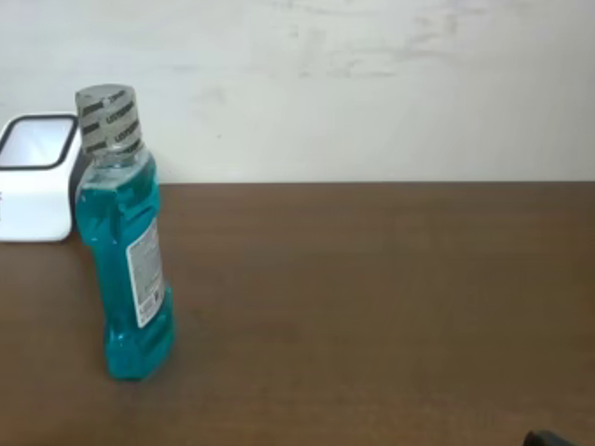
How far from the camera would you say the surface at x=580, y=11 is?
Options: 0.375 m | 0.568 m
0.568 m
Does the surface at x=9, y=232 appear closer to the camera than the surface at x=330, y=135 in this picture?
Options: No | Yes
Yes
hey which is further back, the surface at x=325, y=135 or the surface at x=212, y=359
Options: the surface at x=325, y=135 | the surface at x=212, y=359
the surface at x=325, y=135
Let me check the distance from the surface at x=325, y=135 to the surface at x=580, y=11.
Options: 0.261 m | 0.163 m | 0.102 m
0.261 m
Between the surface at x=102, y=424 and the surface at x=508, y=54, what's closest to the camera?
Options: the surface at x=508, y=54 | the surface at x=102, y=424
the surface at x=102, y=424
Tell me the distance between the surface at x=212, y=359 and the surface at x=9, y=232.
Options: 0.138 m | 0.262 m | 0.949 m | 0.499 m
0.262 m
